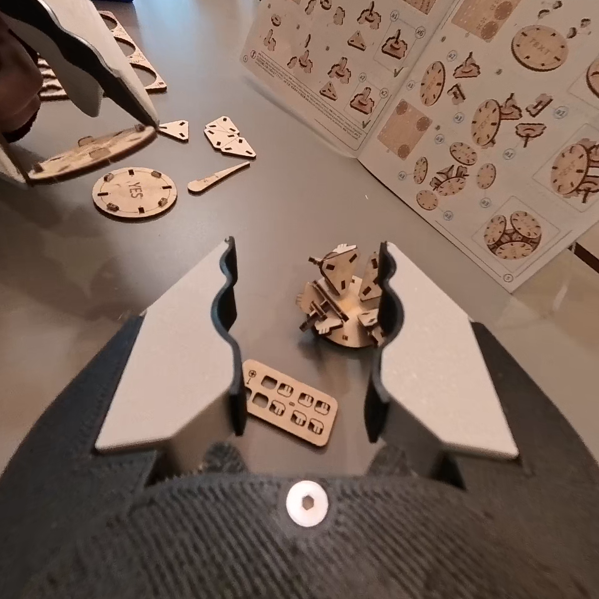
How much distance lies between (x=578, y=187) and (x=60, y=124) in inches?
15.00

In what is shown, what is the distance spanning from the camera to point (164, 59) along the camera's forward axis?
34.5 centimetres

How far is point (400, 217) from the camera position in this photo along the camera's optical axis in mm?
277

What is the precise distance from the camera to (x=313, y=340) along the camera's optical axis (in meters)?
0.198

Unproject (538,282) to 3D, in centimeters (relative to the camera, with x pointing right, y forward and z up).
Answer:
(19.4, 26.4, 1.5)

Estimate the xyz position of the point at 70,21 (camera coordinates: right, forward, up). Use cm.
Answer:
(-9.9, 13.9, 12.1)

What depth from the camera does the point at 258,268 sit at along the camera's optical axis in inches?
8.63

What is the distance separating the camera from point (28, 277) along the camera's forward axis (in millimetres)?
186

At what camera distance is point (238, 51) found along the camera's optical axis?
15.45 inches

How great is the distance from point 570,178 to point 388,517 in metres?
0.260

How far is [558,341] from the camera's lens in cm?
23.4

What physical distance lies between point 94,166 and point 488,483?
151 mm

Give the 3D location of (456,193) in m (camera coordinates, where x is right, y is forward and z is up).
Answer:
(0.127, 0.260, 0.086)

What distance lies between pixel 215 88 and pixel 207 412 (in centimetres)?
36.4

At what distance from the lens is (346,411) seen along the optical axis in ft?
0.591

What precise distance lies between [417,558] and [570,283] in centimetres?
31.1

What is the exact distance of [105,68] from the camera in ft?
0.460

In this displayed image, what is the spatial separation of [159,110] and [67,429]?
31.1 cm
